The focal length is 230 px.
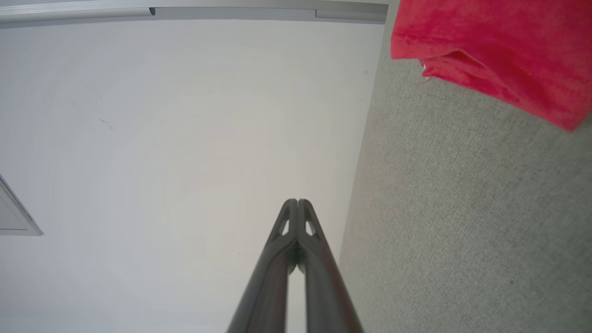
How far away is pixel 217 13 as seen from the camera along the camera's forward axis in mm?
469

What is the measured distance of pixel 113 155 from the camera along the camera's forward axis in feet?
1.946

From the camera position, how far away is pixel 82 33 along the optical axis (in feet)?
1.509

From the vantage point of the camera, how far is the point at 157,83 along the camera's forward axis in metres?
0.524

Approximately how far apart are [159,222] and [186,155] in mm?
256

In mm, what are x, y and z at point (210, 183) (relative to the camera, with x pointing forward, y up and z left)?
(654, -52, 243)

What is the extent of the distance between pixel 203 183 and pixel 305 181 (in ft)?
0.969

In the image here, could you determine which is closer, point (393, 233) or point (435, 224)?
point (435, 224)

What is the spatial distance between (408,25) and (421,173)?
12.5cm

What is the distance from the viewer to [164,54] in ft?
1.633

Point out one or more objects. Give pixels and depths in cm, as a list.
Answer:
- cloth (499, 46): 12.8 cm

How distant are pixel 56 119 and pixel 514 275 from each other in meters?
0.844

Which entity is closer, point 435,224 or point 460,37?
point 460,37

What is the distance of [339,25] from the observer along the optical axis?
50.4 centimetres

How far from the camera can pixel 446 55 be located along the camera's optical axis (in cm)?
15.0

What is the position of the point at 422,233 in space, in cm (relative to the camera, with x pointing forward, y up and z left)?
(20.8, -6.3, -11.8)

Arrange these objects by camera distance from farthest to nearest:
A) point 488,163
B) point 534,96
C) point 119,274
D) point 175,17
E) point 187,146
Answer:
point 119,274 → point 187,146 → point 175,17 → point 488,163 → point 534,96

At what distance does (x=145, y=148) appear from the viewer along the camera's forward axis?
0.592m
